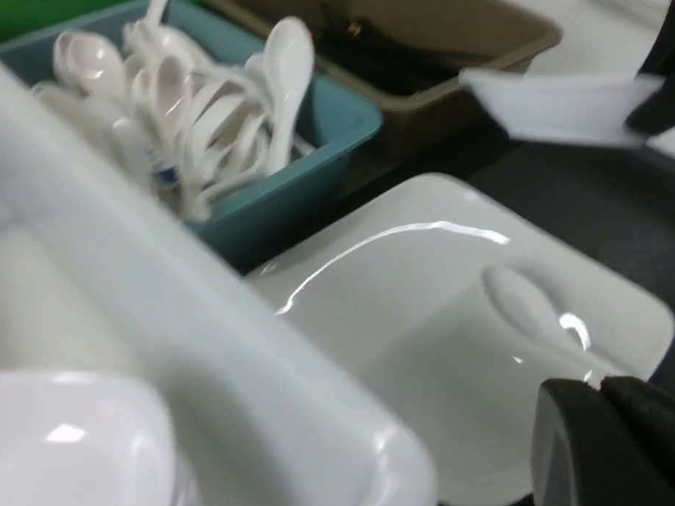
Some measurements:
Q1. How far is the dish near 555,106 from me, looking through this camera in cm? No need to be exact.
A1. About 34 centimeters from the camera.

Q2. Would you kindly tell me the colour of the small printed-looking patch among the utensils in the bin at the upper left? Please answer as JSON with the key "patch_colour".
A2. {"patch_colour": "blue"}

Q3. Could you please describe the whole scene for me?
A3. A glossy white tray with a white spoon on it sits on a dark surface. Behind it are a teal bin full of white spoons and a brown bin, and a large white container with a white dish in it fills the left foreground. Dark gripper parts show at the lower right, and another white dish is beside something black at the upper right.

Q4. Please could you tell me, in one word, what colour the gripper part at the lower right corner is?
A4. Black

